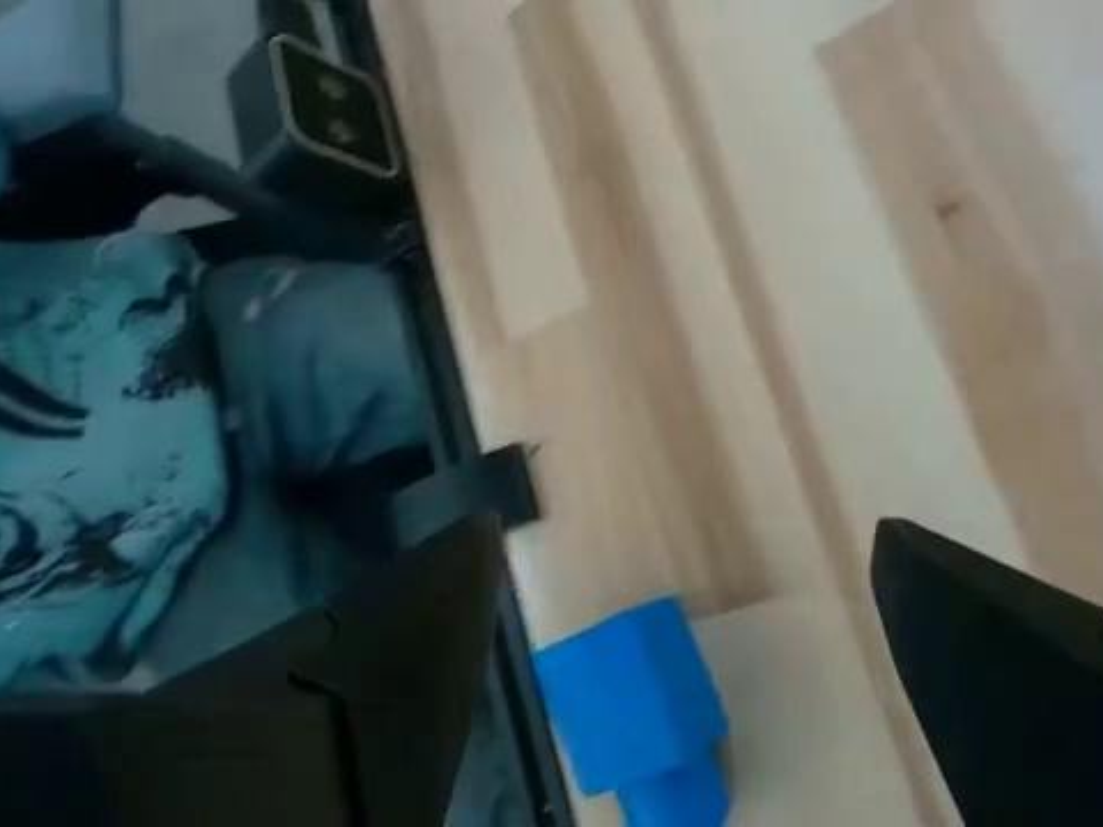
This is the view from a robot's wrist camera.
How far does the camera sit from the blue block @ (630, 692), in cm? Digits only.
18.1

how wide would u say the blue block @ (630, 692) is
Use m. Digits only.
0.041

